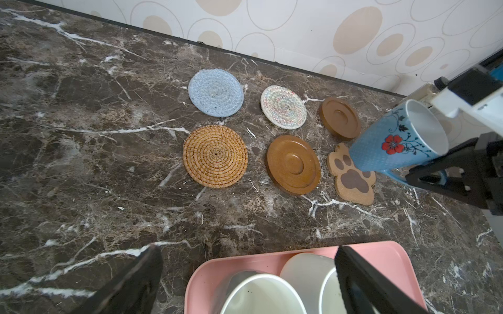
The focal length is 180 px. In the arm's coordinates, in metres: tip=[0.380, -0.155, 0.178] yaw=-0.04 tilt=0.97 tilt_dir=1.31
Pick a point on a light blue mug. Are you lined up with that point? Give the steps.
Light blue mug: pixel (392, 141)
Spot straight below the gripper: (209, 256)
Gap right in the picture ~ 0.225 m
Gap up in the picture ~ 0.132 m
Picture right, in the arm's axes = (cos(yaw), sin(yaw)) = (cos(-0.04), sin(-0.04)) = (0.999, -0.040)
Picture up, in the arm's axes = (-sin(yaw), cos(yaw)) = (0.040, 0.999)
Move = gap right * picture right + gap up * picture up = 0.225 * (0.999, -0.040) + 0.132 * (0.040, 0.999) = (0.230, 0.123) m
Goal = tip + move = (0.380, -0.155) + (0.230, 0.123) = (0.610, -0.032) m
Distance to move = sqrt(0.230**2 + 0.123**2) = 0.261 m
Lined up (within 0.02 m)? 0.261 >= 0.02, so no
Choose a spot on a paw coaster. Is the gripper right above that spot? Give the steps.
Paw coaster: pixel (354, 180)
Spot straight below the gripper: (209, 256)
Gap right in the picture ~ 0.276 m
Gap up in the picture ~ 0.125 m
Picture right, in the arm's axes = (cos(yaw), sin(yaw)) = (cos(-0.04), sin(-0.04)) = (0.999, -0.040)
Picture up, in the arm's axes = (-sin(yaw), cos(yaw)) = (0.040, 0.999)
Move = gap right * picture right + gap up * picture up = 0.276 * (0.999, -0.040) + 0.125 * (0.040, 0.999) = (0.281, 0.114) m
Goal = tip + move = (0.380, -0.155) + (0.281, 0.114) = (0.661, -0.041) m
Distance to move = sqrt(0.281**2 + 0.114**2) = 0.303 m
Lined up (within 0.02 m)? 0.303 >= 0.02, so no
